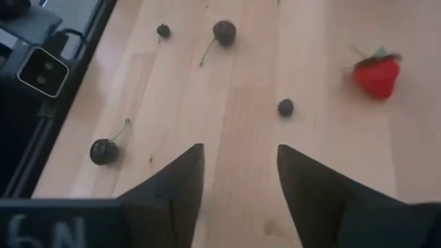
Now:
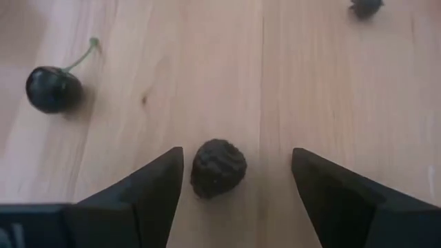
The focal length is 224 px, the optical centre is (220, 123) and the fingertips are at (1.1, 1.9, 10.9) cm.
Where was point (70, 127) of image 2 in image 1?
[110, 173]
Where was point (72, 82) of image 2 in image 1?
[114, 147]
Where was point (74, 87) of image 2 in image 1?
[114, 150]
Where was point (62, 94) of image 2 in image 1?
[108, 154]
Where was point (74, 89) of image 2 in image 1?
[114, 152]
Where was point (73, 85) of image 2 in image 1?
[114, 149]
